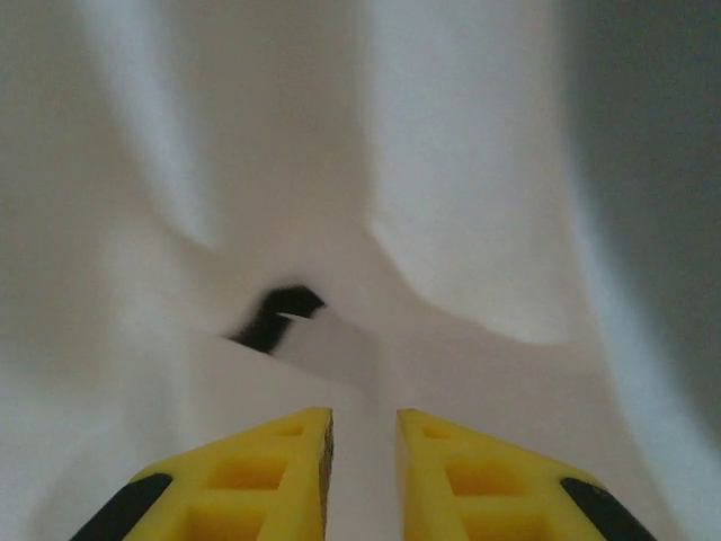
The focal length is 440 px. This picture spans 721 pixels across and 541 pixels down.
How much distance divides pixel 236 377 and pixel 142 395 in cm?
4.0

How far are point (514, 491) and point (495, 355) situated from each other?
6.10 inches

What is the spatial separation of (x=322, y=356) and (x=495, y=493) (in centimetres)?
14.3

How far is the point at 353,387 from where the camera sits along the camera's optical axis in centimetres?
19.9

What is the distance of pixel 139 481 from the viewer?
0.205 feet

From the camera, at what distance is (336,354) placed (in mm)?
210

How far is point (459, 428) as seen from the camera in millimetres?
80

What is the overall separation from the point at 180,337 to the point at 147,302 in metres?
0.030

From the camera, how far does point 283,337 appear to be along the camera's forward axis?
0.216 meters

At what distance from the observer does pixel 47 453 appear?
17.3 cm

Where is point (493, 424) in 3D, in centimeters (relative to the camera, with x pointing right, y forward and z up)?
(5.8, 19.0, -6.6)

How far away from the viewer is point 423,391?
199mm

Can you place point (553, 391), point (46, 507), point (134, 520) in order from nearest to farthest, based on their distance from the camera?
point (134, 520)
point (46, 507)
point (553, 391)

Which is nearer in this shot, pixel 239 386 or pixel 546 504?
pixel 546 504

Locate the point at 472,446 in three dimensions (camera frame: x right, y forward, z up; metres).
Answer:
(0.019, 0.073, -0.029)

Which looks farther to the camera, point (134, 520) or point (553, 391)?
point (553, 391)

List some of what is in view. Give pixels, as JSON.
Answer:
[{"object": "t-shirt", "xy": [451, 203]}]

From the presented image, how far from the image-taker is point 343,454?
0.178 metres
